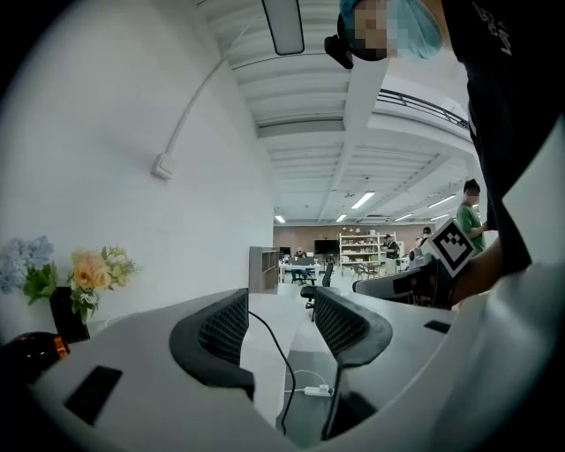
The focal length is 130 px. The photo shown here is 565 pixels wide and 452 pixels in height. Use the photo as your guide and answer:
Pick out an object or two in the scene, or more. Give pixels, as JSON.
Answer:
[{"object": "cable", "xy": [278, 347]}]

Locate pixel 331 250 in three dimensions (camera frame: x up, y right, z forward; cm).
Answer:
(-91.4, 166.3, 433.1)

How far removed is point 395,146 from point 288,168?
201.7 cm

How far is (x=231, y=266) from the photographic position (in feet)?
3.381

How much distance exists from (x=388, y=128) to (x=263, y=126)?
64.58 inches

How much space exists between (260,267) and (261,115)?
1.841 meters

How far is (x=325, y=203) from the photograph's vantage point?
158.93 inches

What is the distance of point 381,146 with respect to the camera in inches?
67.66

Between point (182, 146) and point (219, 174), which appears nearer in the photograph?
point (182, 146)

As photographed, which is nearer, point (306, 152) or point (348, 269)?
point (306, 152)

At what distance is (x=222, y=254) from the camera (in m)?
0.912

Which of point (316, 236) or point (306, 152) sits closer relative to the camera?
point (306, 152)

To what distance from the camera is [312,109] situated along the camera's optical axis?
4.256 feet

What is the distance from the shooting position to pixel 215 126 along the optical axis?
2.511ft

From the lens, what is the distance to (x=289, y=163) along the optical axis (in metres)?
2.422

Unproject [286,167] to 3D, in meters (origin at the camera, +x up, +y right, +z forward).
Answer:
(1.125, 0.078, 2.543)

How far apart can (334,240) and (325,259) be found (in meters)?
0.735

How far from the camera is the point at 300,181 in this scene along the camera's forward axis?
9.956 ft
